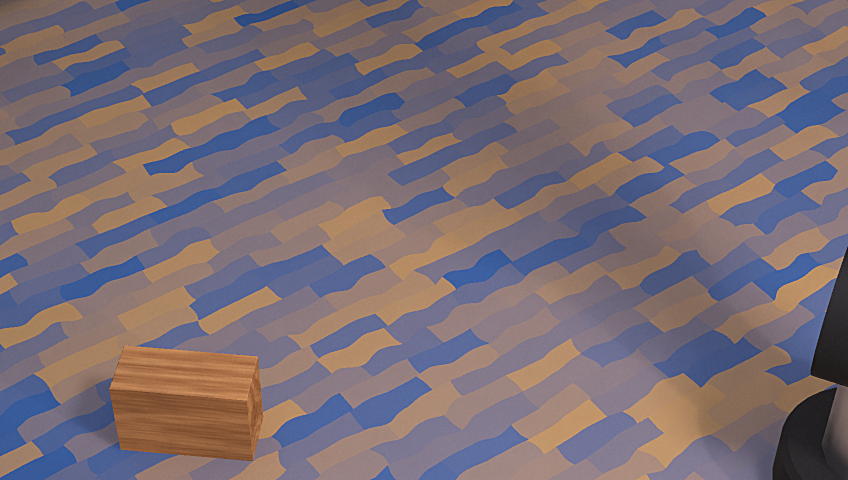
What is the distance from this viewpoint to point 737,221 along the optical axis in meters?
1.09

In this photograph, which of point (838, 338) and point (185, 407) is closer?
point (838, 338)

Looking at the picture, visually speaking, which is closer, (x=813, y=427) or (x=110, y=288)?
(x=813, y=427)

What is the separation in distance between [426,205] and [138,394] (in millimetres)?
292

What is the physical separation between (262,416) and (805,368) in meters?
0.35

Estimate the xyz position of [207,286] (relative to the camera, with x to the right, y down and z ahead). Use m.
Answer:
(-0.147, 0.032, 1.040)

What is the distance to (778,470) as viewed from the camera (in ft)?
2.95

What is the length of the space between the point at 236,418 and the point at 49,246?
0.25m

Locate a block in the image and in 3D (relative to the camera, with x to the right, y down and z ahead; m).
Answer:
[187,402], at (-0.138, 0.095, 0.896)

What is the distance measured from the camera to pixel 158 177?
1.12 m

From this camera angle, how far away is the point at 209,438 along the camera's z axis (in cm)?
91.6

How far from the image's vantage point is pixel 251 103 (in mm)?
1193

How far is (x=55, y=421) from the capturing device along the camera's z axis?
0.95 metres

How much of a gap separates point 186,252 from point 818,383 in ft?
1.42

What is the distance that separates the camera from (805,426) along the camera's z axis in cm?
90.5

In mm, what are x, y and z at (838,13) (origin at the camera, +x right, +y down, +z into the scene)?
(351, -192, 1295)

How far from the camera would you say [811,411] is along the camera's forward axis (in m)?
0.91
